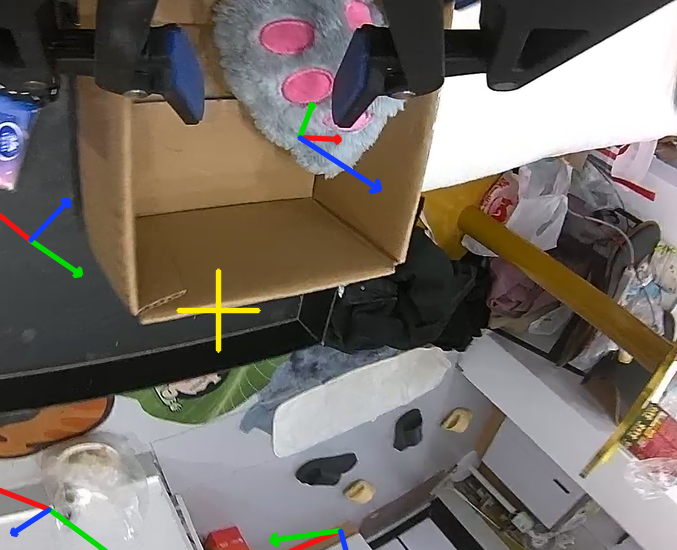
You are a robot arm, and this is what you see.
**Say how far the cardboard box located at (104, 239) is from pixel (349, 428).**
About 1435 mm

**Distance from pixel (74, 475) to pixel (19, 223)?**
About 886 mm

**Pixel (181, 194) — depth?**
About 265 mm

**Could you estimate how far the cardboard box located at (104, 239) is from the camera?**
About 190 mm

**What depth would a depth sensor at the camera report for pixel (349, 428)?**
About 1516 mm

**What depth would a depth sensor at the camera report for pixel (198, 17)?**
About 212 mm

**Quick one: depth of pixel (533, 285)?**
About 1365 mm

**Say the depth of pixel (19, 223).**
About 220 mm

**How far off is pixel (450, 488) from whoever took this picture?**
About 2676 mm

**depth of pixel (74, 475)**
About 851 mm

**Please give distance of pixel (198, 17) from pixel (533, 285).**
About 1348 mm

